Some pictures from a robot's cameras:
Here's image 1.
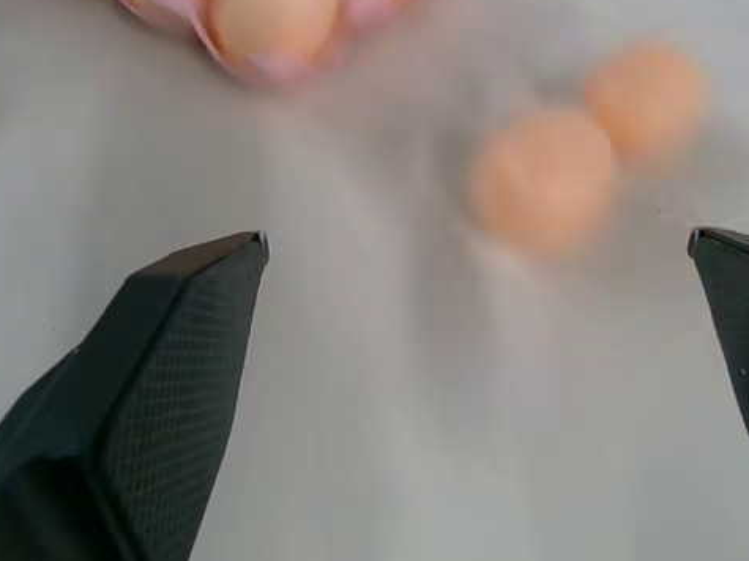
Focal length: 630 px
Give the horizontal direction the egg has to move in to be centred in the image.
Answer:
Left.
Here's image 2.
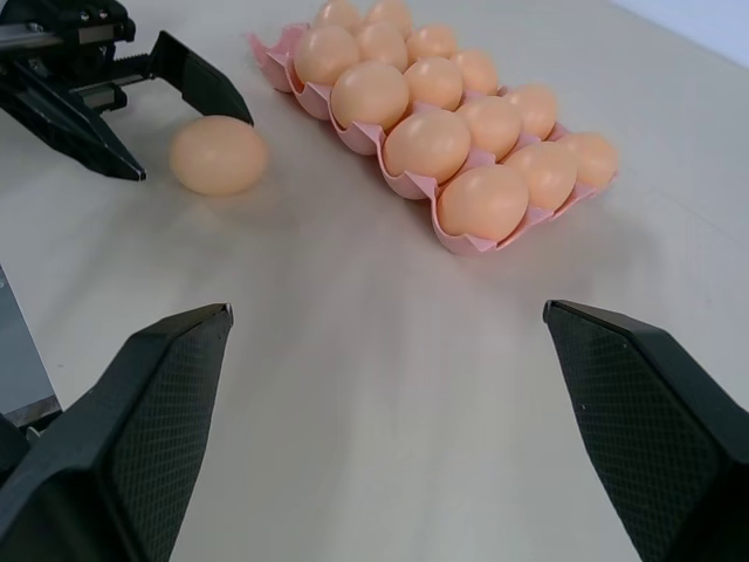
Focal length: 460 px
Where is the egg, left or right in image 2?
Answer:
Left.
